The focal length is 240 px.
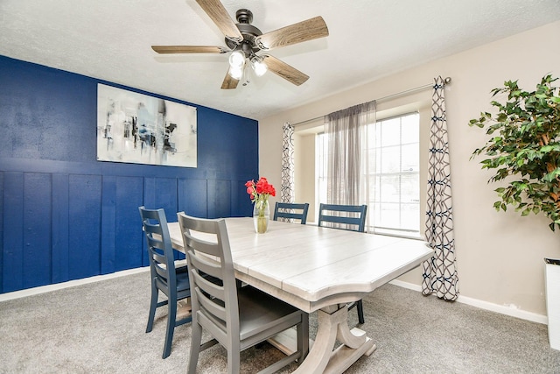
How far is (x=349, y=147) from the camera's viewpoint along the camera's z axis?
327cm

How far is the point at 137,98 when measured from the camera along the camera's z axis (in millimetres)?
3336

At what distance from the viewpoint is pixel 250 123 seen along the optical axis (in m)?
4.77

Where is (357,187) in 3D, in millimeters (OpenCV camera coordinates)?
(1033, 12, 3184)

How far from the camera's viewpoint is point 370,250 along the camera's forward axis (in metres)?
1.43

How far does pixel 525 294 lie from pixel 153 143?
450 centimetres

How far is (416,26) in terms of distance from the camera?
6.75ft

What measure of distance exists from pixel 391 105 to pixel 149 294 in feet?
11.7

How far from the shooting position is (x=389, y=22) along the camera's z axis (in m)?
2.01

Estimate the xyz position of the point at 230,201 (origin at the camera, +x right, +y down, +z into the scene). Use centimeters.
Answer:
(-92, 26, 444)

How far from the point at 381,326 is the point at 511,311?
123 cm

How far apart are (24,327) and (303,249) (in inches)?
96.3

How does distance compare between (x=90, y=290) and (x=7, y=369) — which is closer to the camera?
(x=7, y=369)

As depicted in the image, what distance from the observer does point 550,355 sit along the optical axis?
1.62 metres

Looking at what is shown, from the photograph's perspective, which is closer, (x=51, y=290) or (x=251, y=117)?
(x=51, y=290)

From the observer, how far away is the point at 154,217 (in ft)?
5.24

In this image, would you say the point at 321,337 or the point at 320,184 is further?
the point at 320,184

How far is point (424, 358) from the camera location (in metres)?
1.58

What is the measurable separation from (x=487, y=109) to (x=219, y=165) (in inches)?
146

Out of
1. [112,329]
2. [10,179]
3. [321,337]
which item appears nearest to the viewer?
[321,337]

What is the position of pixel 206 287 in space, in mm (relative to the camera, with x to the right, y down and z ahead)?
(-362, 499, 1183)

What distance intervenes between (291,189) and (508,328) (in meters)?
2.93

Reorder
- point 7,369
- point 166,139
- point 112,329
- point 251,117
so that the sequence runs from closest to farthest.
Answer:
point 7,369
point 112,329
point 166,139
point 251,117
